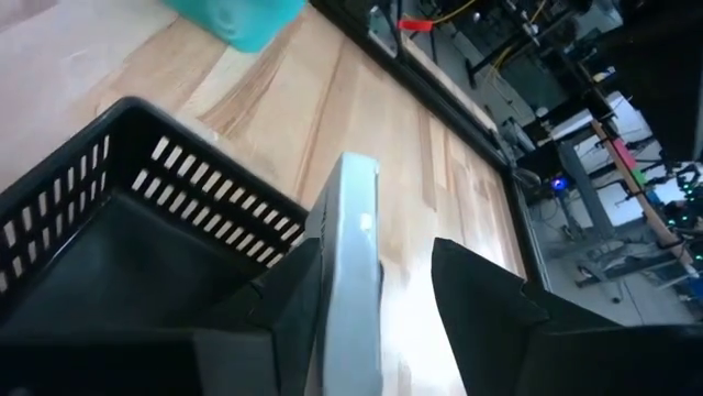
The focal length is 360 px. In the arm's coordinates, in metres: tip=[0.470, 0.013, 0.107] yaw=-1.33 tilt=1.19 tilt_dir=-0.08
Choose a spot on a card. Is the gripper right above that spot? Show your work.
Card: at (357, 253)
Spot straight below the gripper: (228, 352)
Error right in the image: about -0.011 m, after correcting for the viewing angle (in raw pixels, the point is right of the landing spot)
Error up in the image: about -0.003 m
Image right, in the arm's axes = (cos(yaw), sin(yaw)) = (cos(-1.33), sin(-1.33)) = (0.238, -0.971)
Image up, in the arm's axes = (-sin(yaw), cos(yaw)) = (0.971, 0.238)
Move = error right * image right + error up * image up = -0.011 * (0.238, -0.971) + (-0.003) * (0.971, 0.238) = (-0.006, 0.010) m
Target = tip + move = (0.470, 0.013) + (-0.006, 0.010) = (0.464, 0.023) m
Length of the move = sqrt((-0.006)^2 + 0.010^2) = 0.012 m
Lined up (within 0.02 m)? 0.012 < 0.02, so yes
